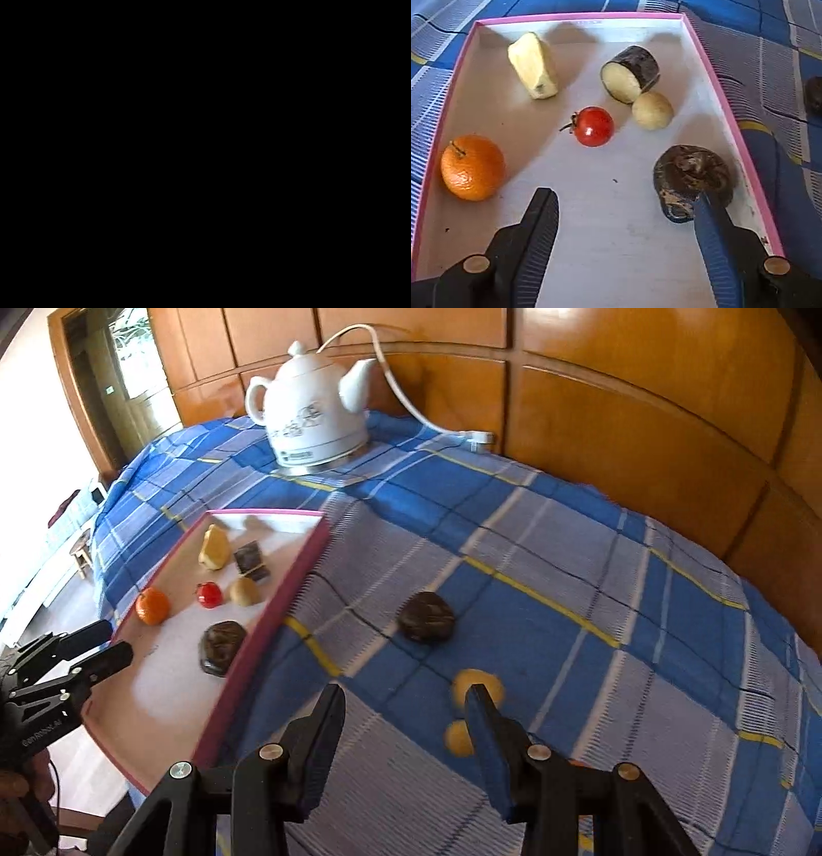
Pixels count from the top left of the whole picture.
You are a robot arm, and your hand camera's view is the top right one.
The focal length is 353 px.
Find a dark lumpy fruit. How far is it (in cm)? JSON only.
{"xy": [692, 178], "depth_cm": 19.0}
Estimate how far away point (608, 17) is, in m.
0.30
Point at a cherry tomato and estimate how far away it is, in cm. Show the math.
Pixel: (593, 125)
Edge pixels: (573, 114), (610, 138)
Apparent span = √((610 − 573)² + (138 − 114)²) = 44 px
Actual span ≈ 2.8 cm
Distance from the camera = focal length × actual span ÷ apparent span = 353 × 2.8 ÷ 44 = 22.5 cm
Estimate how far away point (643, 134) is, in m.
0.24
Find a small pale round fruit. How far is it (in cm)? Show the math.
Pixel: (652, 110)
Edge pixels: (639, 97), (666, 125)
Apparent span = √((666 − 639)² + (125 − 97)²) = 39 px
Actual span ≈ 2.7 cm
Distance from the camera = focal length × actual span ÷ apparent span = 353 × 2.7 ÷ 39 = 24.4 cm
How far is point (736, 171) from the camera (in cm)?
20.6
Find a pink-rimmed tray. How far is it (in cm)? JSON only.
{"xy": [590, 19], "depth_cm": 29.7}
